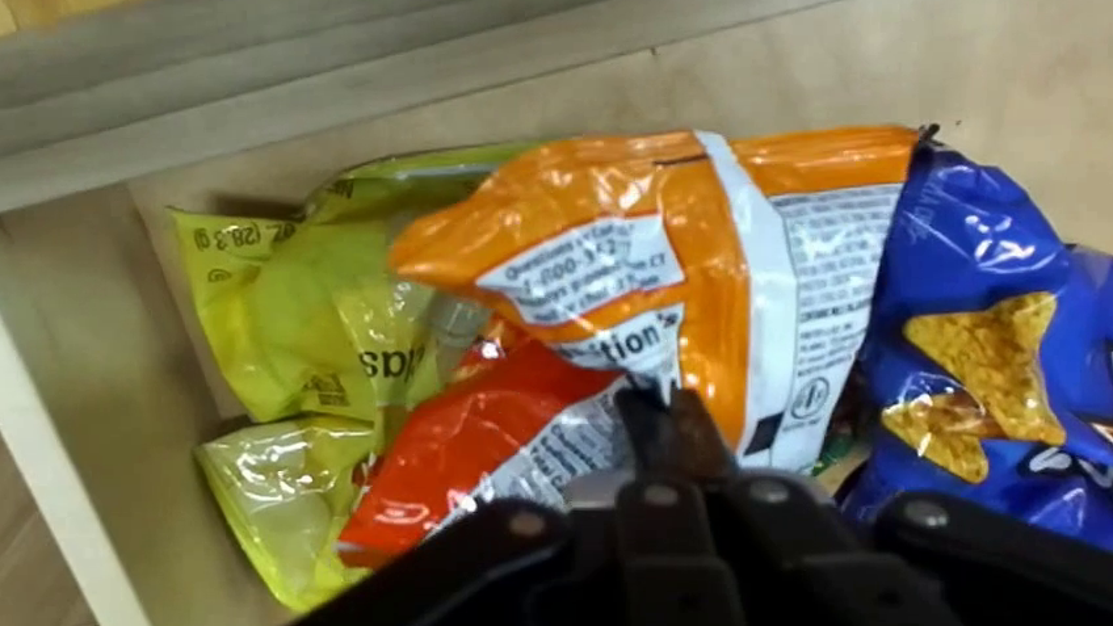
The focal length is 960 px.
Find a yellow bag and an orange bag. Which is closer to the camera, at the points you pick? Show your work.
Yellow bag: pixel (276, 467), depth ≈ 29.2 cm
Orange bag: pixel (672, 251), depth ≈ 16.1 cm
Compare the depths: 16.1 < 29.2
Closer: orange bag
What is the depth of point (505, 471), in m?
0.172
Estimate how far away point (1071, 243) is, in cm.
29.1
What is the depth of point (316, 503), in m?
0.291
